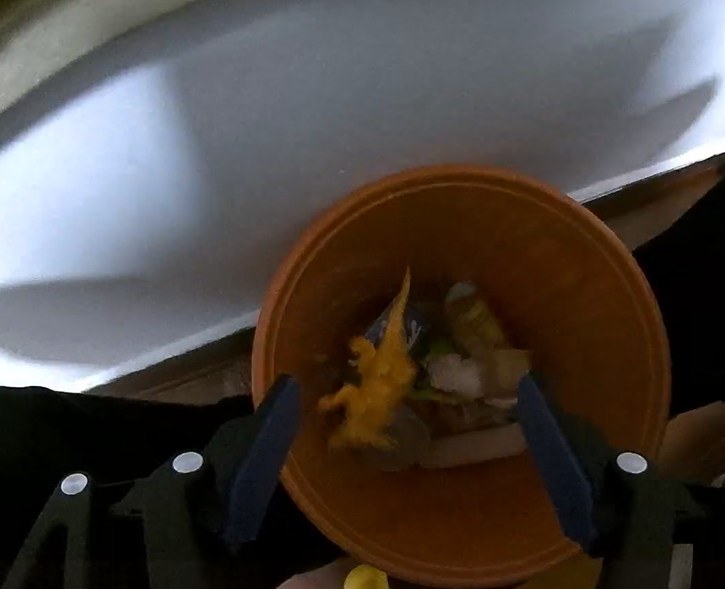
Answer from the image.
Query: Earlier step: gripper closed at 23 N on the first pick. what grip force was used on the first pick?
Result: The first pick used a grip force of 23 N.
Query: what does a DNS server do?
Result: It translates domain names into IP addresses so computers can find each other on a network.
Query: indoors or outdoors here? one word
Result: Indoors
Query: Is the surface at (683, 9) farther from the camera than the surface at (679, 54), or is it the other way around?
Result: the surface at (679, 54)
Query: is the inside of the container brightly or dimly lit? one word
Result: Dimly
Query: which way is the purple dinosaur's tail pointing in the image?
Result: The dinosaur-shaped toy is yellow-orange, not purple, and its tail points toward the top of the image.
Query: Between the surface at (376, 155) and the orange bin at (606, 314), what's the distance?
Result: 18.8cm
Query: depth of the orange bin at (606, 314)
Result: 25.3cm
